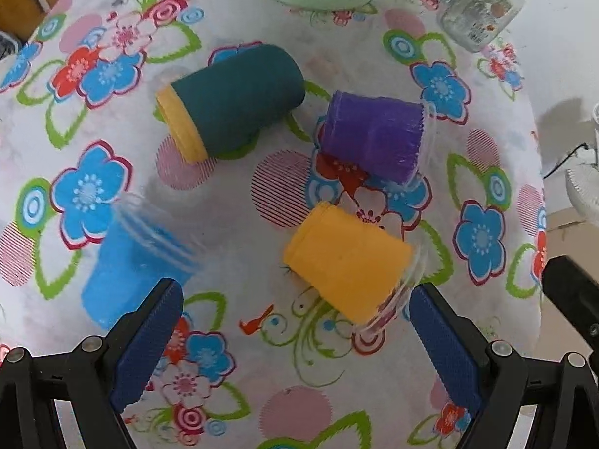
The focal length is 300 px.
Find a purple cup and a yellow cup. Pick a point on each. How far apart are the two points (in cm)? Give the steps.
Purple cup: pixel (372, 137), depth ≈ 21.3 cm
Yellow cup: pixel (347, 261), depth ≈ 19.4 cm
Difference in the image plane ≈ 8.8 cm
Depth difference = 21.3 − 19.4 = 1.9 cm
Distance = √(difference in the image plane² + depth difference²) = √(8.8² + 1.9²) = 9.0 cm
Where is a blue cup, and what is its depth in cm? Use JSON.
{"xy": [133, 268], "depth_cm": 15.8}
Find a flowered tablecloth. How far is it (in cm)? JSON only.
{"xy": [272, 406], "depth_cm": 20.2}
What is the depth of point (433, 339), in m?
0.091
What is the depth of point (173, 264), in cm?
16.6
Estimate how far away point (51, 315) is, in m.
0.190
